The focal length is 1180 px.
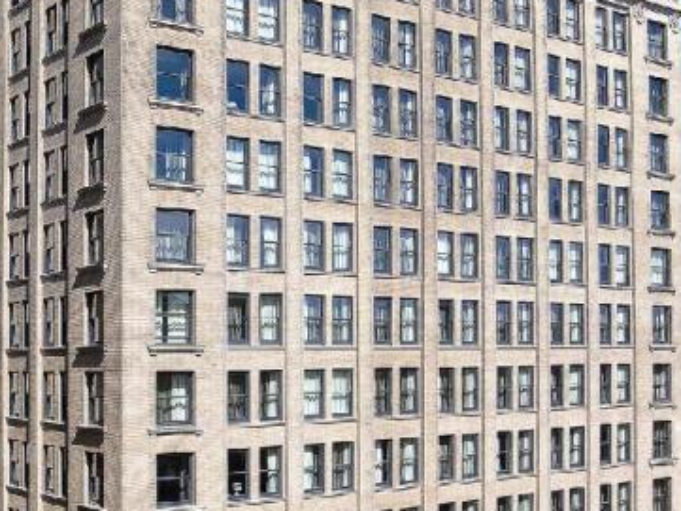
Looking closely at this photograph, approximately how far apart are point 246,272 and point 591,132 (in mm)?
24322

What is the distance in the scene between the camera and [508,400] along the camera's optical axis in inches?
2384

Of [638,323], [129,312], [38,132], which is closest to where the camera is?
[129,312]

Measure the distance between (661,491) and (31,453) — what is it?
118 feet

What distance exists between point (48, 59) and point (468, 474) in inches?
1120

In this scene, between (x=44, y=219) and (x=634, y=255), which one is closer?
(x=44, y=219)

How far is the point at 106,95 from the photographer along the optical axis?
158ft

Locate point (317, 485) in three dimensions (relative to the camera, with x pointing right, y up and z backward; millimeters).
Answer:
(-1009, -10152, -52205)

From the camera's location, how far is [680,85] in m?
70.5

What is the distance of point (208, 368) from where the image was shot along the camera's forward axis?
159ft

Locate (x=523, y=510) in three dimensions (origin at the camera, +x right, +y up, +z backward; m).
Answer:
(9.27, -12.94, -60.84)

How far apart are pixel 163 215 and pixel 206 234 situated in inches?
78.1

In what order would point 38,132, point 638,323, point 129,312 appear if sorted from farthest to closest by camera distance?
point 638,323 → point 38,132 → point 129,312

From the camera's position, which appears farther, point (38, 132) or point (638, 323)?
point (638, 323)

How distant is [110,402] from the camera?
154 feet

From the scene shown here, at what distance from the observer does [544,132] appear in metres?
62.5

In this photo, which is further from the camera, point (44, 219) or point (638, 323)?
point (638, 323)

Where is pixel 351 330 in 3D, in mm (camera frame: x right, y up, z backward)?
(504, -3427, -53767)

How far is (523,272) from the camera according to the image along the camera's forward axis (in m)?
61.7

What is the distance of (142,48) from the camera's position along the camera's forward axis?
4749 centimetres

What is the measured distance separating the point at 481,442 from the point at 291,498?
12.2 m

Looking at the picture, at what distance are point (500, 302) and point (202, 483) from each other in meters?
19.8

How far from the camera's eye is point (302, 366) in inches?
2033
